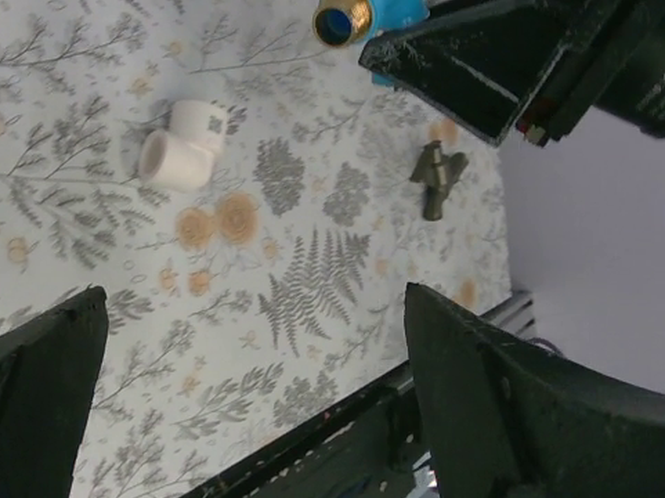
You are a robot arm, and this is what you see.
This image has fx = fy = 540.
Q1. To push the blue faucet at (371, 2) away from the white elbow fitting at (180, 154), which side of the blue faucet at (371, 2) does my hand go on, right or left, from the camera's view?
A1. Left.

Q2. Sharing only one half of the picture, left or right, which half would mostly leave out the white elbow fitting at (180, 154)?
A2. Right.

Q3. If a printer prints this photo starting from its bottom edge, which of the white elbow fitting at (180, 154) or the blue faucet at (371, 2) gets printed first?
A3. The white elbow fitting.

